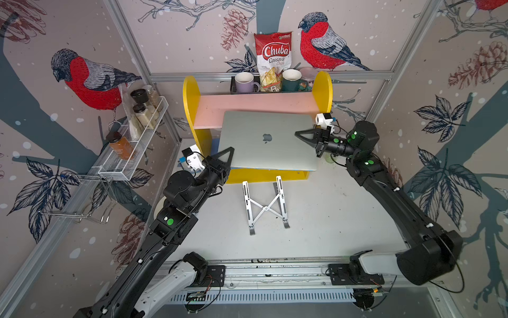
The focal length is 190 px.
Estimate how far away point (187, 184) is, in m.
0.429
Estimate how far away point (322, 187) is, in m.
1.008
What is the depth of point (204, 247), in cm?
82.4
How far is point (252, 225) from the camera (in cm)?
86.3
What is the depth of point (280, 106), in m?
0.785
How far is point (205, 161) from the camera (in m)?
0.523
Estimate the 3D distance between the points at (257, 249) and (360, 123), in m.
0.635
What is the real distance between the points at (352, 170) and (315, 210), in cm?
43.8
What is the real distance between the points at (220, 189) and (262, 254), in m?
0.427
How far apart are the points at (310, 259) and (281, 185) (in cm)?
32.6
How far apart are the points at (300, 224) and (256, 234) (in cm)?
20.6
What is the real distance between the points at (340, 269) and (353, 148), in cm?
50.1
